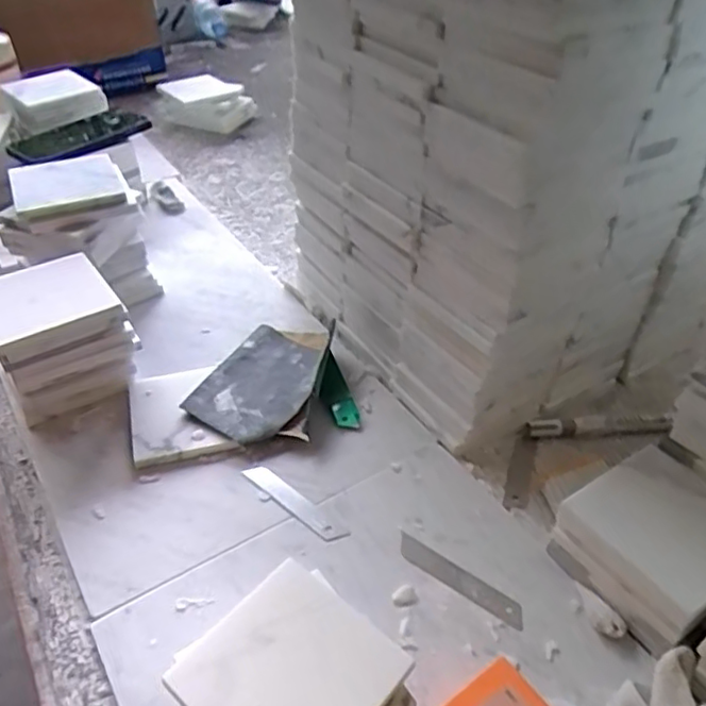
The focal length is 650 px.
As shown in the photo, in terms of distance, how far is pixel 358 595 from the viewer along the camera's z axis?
0.47 meters

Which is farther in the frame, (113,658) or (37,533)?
(37,533)

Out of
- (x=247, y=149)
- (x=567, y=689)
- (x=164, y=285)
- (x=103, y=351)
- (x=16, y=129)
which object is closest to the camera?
(x=567, y=689)

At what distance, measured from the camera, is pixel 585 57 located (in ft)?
1.20

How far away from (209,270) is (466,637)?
0.50 m

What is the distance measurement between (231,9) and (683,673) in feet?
5.20

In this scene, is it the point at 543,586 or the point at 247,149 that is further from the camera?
the point at 247,149

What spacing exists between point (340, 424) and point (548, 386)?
0.628ft

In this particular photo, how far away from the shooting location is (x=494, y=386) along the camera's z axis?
53.3 cm

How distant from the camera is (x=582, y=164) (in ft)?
1.40

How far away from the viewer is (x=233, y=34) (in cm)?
156.0

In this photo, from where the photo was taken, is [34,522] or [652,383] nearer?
[34,522]

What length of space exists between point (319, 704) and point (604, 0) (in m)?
0.41

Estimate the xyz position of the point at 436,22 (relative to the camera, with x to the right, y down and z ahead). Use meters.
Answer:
(0.054, -0.214, 0.423)

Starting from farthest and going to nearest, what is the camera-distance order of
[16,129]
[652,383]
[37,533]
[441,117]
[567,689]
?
[16,129]
[652,383]
[37,533]
[441,117]
[567,689]

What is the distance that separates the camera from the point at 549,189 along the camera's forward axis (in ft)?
1.39

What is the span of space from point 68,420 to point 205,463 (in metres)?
0.14

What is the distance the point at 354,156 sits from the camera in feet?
1.86

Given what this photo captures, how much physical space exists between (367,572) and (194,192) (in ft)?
2.19

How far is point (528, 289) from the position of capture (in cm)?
46.9

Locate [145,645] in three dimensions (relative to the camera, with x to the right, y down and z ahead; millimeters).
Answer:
(-138, 195, 434)

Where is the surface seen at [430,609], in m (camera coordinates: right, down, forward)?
(0.054, 0.179, 0.455)

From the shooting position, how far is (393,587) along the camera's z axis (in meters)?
0.47
